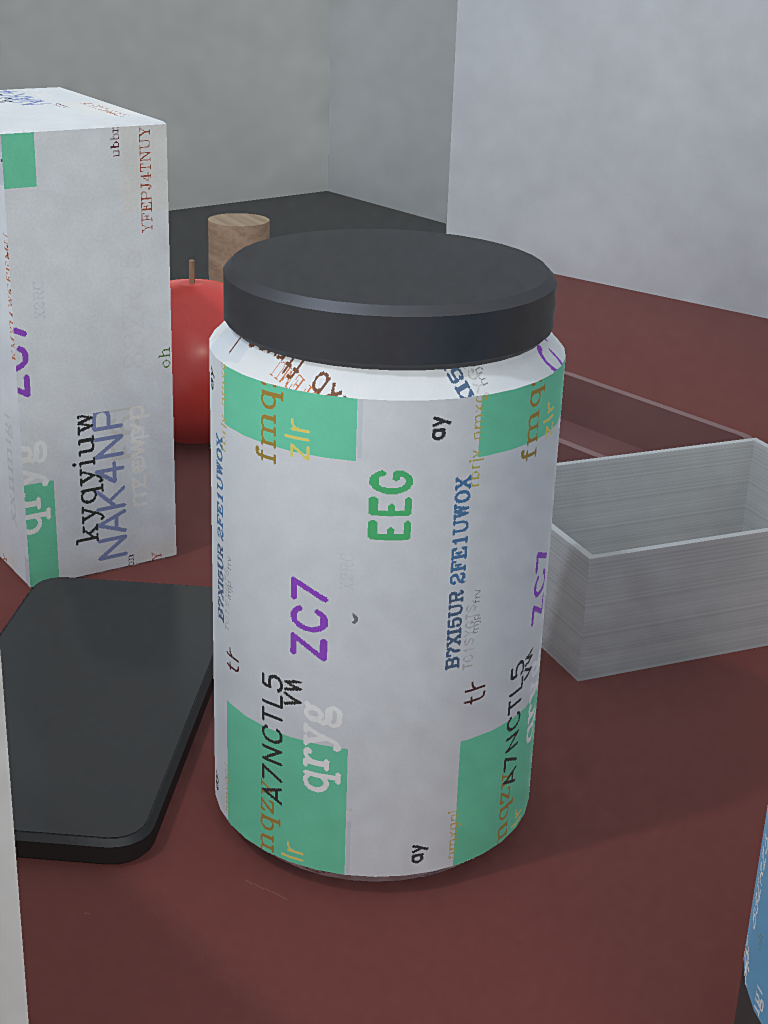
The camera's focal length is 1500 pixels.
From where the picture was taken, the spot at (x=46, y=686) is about 457 mm away.
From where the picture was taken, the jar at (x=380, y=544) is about 343 mm away.
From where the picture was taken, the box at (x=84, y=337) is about 514 mm away.
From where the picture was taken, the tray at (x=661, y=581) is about 486 mm away.
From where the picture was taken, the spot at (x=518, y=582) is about 365 mm away.
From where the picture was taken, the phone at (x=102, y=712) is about 445 mm away.
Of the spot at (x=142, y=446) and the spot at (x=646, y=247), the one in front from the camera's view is the spot at (x=142, y=446).
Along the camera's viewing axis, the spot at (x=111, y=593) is 517 mm out.
